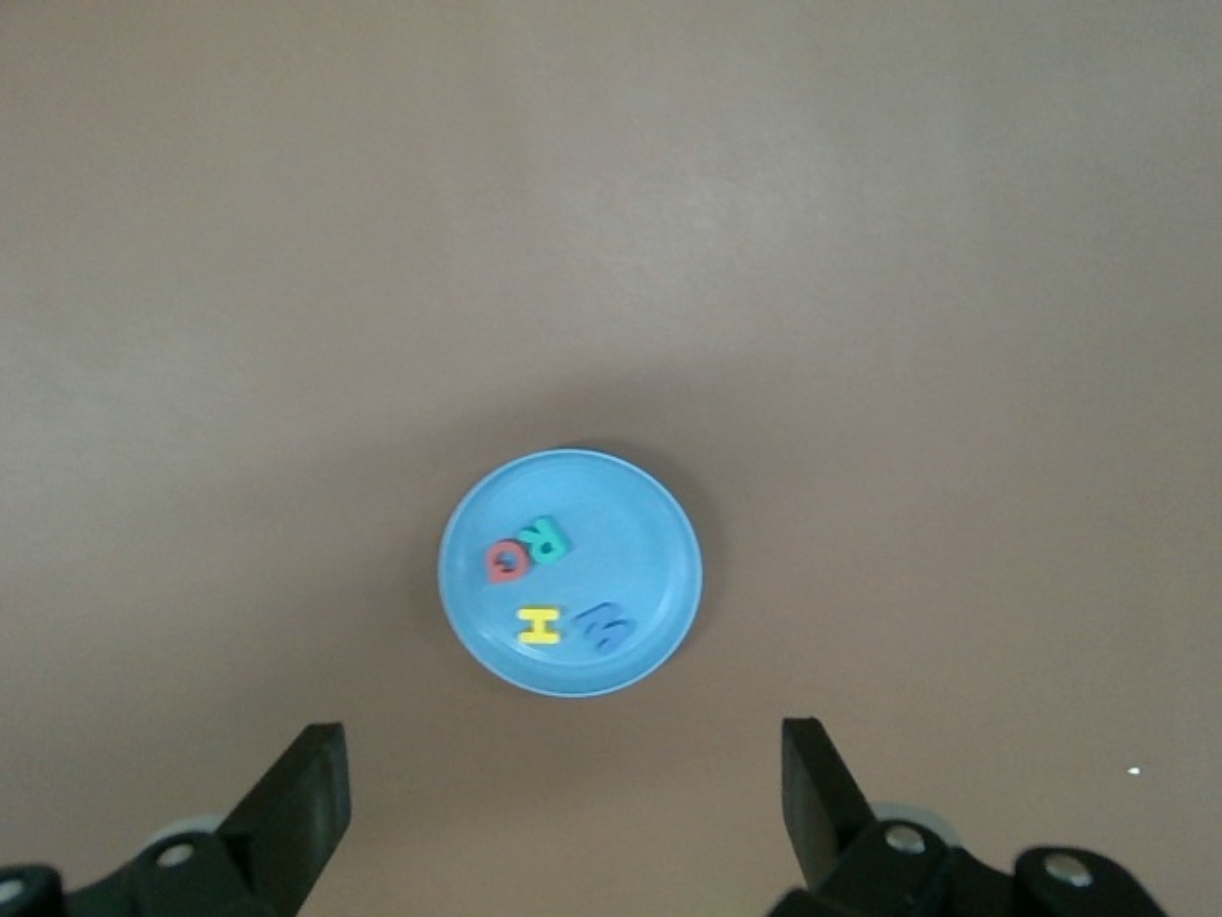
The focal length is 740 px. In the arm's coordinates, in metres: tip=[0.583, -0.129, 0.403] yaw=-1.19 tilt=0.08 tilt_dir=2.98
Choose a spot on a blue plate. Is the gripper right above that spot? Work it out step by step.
Blue plate: at (659, 535)
Where the gripper would land: (617, 443)
Error right in the picture ≈ 0.032 m
Error up in the picture ≈ -0.071 m
Picture right, in the arm's axes = (cos(yaw), sin(yaw)) = (cos(-1.19), sin(-1.19)) = (0.372, -0.928)
Picture up, in the arm's axes = (-sin(yaw), cos(yaw)) = (0.928, 0.372)
Move = error right · picture right + error up · picture up = 0.032 · (0.372, -0.928) + (-0.071) · (0.928, 0.372) = (-0.054, -0.056) m
Goal = tip + move = (0.583, -0.129) + (-0.054, -0.056) = (0.529, -0.185) m
Distance to move = √((-0.054)² + (-0.056)²) = 0.078 m
Lined up (within 0.02 m)? 0.078 ≥ 0.02, so no
